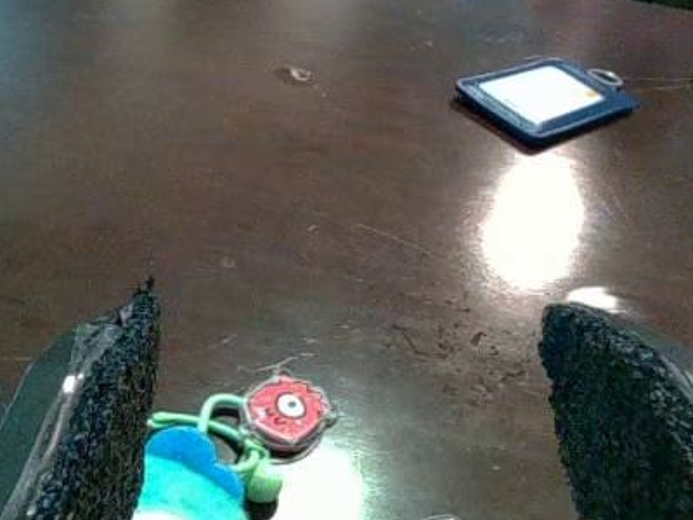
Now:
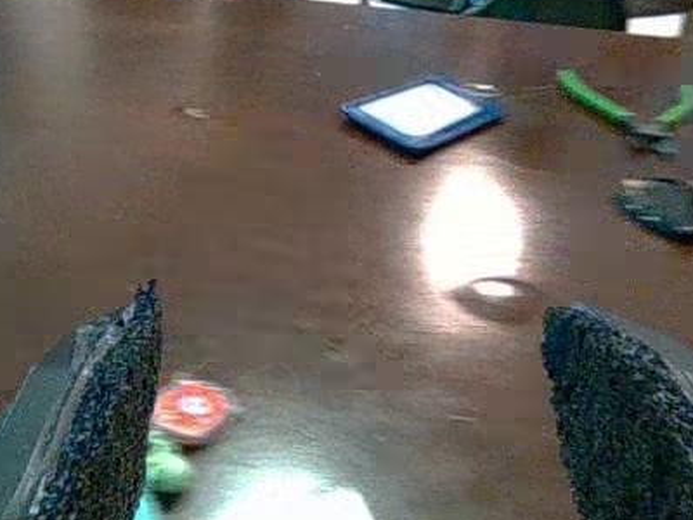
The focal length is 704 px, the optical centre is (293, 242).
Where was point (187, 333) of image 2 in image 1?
[277, 320]
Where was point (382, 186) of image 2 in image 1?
[494, 176]
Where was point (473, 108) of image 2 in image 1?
[598, 97]
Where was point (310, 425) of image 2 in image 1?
[414, 445]
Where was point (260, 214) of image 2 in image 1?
[361, 193]
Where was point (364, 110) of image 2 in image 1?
[483, 88]
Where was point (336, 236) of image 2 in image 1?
[444, 227]
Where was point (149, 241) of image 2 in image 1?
[242, 213]
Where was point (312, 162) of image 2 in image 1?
[418, 140]
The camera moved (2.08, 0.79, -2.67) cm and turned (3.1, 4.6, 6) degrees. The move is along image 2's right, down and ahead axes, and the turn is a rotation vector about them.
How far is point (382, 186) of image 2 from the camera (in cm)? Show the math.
In image 1: (494, 176)
Lens distortion: small
With the camera's turn undone = (494, 176) rotated by (-3.1, -4.6, -6) degrees = (428, 198)
Shift in x = 428 - 382 = 46 px
Pixels from centre = 428 - 293 = 135 px
Depth = (focal length * move right - pixels from centre * move ahead) / shift = (704 * 2.08 - 135 * (-2.67)) / 46 = (1464.32 - (-360.45)) / 46 = 1824.77 / 46 = 39.7 cm
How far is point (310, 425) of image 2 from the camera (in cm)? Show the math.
In image 1: (414, 445)
Lens distortion: small
With the camera's turn undone = (414, 445) rotated by (-3.1, -4.6, -6) degrees = (381, 473)
Shift in x = 381 - 310 = 71 px
Pixels from centre = 381 - 293 = 88 px
Depth = (focal length * move right - pixels from centre * move ahead) / shift = (704 * 2.08 - 88 * (-2.67)) / 71 = (1464.32 - (-234.96)) / 71 = 1699.28 / 71 = 23.9 cm
